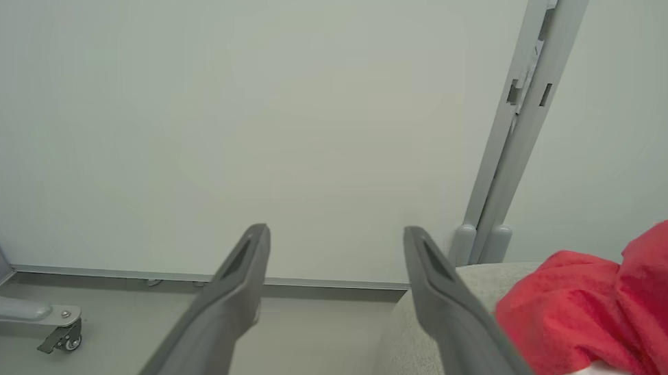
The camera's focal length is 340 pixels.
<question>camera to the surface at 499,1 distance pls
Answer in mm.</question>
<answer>Around 480 millimeters.</answer>
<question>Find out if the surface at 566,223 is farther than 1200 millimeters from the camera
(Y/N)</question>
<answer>N.</answer>
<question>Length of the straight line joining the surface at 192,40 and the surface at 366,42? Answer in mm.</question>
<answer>Around 254 millimeters.</answer>
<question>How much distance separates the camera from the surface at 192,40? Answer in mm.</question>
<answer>Around 491 millimeters.</answer>
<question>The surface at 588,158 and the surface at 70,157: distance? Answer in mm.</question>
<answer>Around 897 millimeters.</answer>
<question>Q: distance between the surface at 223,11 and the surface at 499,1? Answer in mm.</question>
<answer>Around 384 millimeters.</answer>
